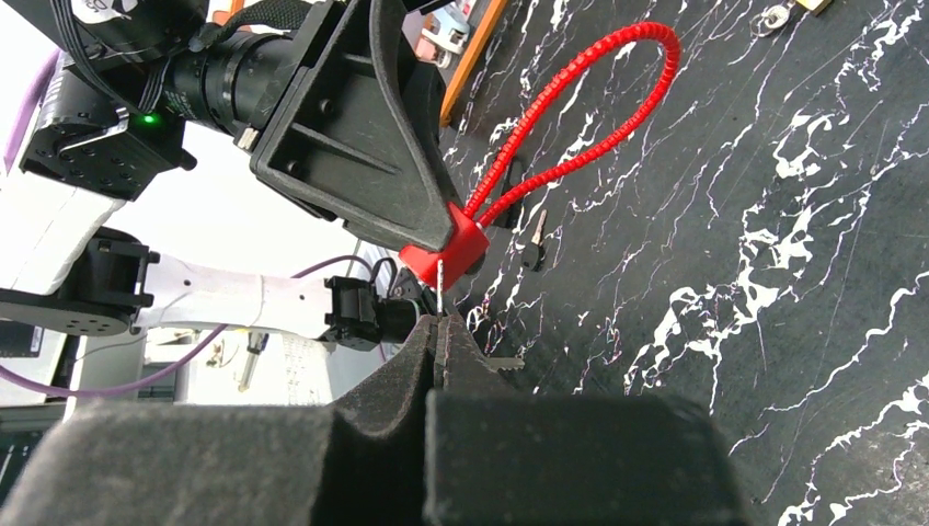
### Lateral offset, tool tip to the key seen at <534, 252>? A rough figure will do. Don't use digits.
right by eighty-one millimetres

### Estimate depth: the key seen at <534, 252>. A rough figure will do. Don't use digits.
four hundred eighty-seven millimetres

